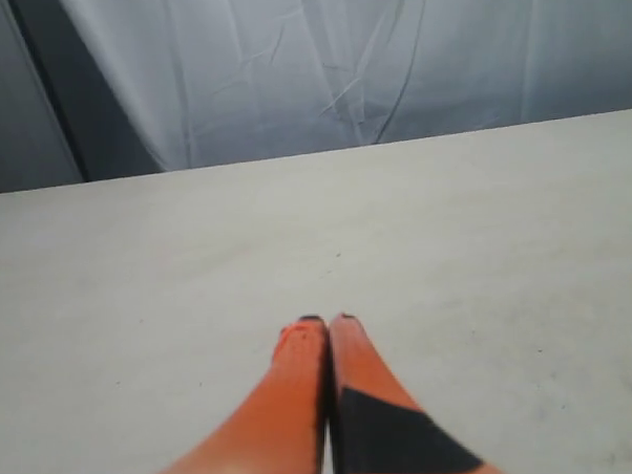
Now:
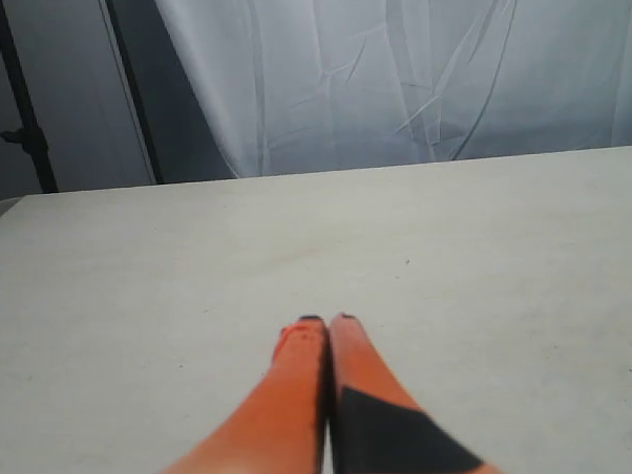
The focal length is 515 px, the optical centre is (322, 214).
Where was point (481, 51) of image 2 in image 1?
[398, 32]
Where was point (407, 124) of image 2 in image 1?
[332, 105]
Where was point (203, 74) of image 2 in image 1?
[116, 65]
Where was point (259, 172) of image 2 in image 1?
[188, 162]
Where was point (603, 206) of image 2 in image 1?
[513, 184]
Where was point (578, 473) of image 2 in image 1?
[494, 451]
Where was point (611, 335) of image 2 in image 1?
[521, 314]
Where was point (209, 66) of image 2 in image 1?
[122, 56]
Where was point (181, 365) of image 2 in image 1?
[122, 385]
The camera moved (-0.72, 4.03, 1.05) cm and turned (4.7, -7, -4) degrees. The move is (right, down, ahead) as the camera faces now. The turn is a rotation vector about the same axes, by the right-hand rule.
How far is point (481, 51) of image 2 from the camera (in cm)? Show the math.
In image 1: (398, 32)
Lens distortion: small
Corrected for the turn = (398, 32) rotated by (-4.7, 7, 4) degrees = (472, 82)
Shift in y = 82 - 51 = 31 px
Pixels from centre = 82 - 214 = -132 px
Depth = (focal length * move down - pixels from centre * move ahead) / shift = (515 * 4.03 - (-132) * 1.05) / 31 = (2075.45 - (-138.6)) / 31 = 2214.05 / 31 = 71.4 cm
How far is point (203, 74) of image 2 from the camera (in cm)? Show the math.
In image 1: (116, 65)
Lens distortion: small
Corrected for the turn = (116, 65) rotated by (-4.7, 7, 4) degrees = (198, 104)
Shift in y = 104 - 74 = 30 px
Pixels from centre = 104 - 214 = -110 px
Depth = (focal length * move down - pixels from centre * move ahead) / shift = (515 * 4.03 - (-110) * 1.05) / 30 = (2075.45 - (-115.5)) / 30 = 2190.95 / 30 = 73.0 cm
